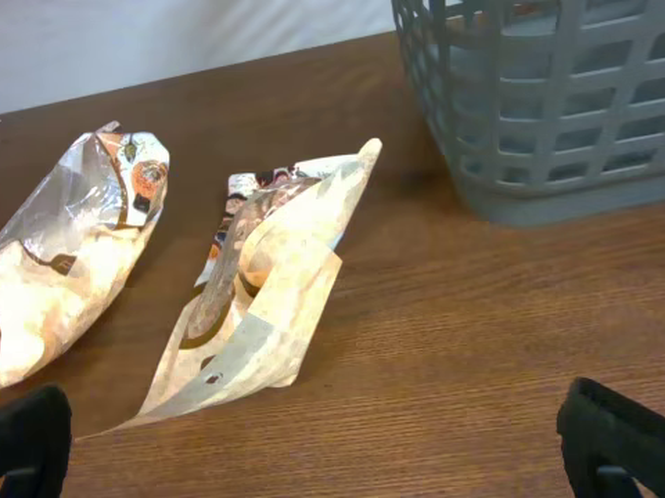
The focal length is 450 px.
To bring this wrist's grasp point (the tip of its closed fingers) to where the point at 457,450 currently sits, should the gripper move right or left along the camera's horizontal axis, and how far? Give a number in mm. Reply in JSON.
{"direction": "right", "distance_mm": 59}

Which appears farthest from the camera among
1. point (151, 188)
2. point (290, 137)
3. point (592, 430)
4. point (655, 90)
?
point (290, 137)

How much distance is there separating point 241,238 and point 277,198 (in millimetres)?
33

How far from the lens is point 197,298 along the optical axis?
284 millimetres

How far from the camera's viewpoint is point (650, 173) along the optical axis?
0.248 meters

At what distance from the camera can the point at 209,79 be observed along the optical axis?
55.7 cm

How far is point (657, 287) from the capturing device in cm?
24.6

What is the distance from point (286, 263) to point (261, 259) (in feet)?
0.166

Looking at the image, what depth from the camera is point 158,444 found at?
9.38 inches

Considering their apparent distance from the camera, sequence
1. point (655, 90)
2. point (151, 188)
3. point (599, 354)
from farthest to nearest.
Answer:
point (151, 188)
point (599, 354)
point (655, 90)

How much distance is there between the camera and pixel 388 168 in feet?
1.203

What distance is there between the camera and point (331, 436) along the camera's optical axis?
224 millimetres

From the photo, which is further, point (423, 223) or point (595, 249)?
point (423, 223)

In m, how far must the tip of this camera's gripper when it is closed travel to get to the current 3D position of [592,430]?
0.052

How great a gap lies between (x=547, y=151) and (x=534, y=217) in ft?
0.208

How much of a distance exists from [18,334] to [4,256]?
51mm

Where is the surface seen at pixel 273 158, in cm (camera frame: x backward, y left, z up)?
(-40.9, 5.3, 8.2)

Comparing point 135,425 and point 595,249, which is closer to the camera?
point 135,425

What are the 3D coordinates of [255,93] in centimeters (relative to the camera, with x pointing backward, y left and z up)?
(-50.9, 8.7, 17.6)

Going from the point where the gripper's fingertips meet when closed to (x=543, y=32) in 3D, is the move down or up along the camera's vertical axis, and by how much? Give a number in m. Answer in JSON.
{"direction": "up", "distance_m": 0.125}

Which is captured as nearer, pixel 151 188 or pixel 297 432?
pixel 297 432

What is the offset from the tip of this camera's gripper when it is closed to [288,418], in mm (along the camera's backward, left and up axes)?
(-140, 22, -55)

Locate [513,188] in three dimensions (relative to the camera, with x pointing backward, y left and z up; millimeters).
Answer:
(-254, -103, 34)

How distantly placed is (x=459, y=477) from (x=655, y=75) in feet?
0.651

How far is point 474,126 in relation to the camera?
238mm

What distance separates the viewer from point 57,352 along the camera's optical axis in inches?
10.93

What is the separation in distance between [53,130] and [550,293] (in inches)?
22.53
